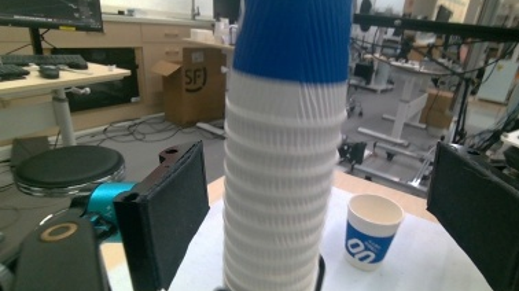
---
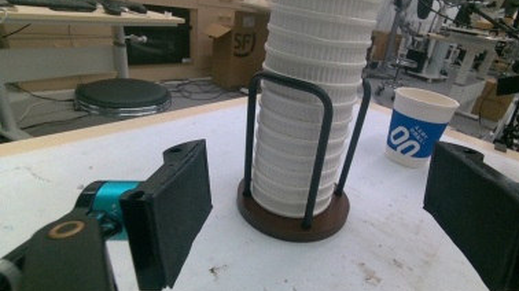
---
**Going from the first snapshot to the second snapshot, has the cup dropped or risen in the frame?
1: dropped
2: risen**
2: risen

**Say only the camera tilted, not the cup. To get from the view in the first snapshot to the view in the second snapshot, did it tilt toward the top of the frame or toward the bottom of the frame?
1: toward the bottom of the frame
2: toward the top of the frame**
1: toward the bottom of the frame

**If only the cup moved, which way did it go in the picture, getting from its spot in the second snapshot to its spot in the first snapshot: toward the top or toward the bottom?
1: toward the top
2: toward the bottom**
2: toward the bottom

